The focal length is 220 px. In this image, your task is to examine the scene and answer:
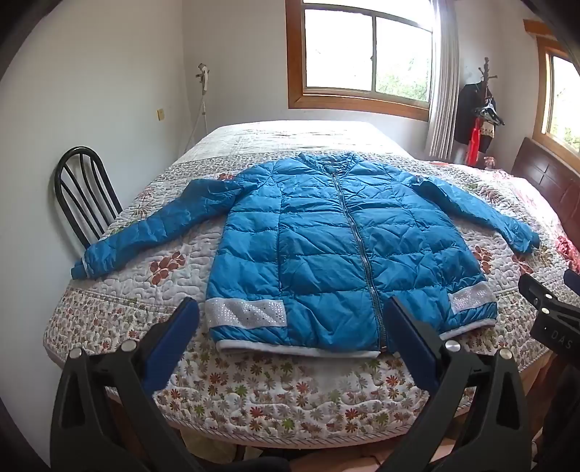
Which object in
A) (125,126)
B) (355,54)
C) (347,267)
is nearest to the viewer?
(347,267)

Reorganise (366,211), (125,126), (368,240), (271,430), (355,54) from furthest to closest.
(355,54) → (125,126) → (366,211) → (368,240) → (271,430)

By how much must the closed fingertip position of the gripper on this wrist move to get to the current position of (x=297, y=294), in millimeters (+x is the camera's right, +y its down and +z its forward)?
(8, 37, 151)

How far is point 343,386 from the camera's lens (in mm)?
197

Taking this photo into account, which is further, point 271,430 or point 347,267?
point 347,267

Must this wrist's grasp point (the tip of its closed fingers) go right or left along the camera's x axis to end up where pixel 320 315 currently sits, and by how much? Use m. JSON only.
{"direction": "right", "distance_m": 0.034}

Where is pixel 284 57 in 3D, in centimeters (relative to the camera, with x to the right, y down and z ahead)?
(-5.9, -161.5, 150.7)

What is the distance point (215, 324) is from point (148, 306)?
15.0 cm

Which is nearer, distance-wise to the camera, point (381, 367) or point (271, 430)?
point (271, 430)

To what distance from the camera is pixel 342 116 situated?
1852 mm

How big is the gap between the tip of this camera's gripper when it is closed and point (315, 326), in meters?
0.126

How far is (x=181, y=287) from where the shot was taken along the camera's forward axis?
1.035 feet

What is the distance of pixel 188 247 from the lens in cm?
39.1

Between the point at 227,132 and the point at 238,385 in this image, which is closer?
the point at 238,385

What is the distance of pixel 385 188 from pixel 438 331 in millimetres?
373

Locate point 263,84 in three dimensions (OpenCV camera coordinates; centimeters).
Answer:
(-25.4, -139.9, 166.4)

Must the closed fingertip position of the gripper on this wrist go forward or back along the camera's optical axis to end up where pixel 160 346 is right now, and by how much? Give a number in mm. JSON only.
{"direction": "back", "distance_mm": 62}

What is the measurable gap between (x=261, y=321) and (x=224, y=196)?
296mm

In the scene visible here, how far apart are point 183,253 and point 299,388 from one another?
304mm

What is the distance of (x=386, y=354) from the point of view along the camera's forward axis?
221mm

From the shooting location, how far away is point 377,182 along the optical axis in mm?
529

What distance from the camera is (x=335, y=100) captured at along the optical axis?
1.776 m

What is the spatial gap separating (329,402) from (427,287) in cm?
19.9

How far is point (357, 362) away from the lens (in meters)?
0.218

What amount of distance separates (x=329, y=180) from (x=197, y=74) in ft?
5.883

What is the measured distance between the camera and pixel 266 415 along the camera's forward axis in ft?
0.587

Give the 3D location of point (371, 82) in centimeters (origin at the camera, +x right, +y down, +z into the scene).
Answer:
(79.6, -154.6, 171.6)
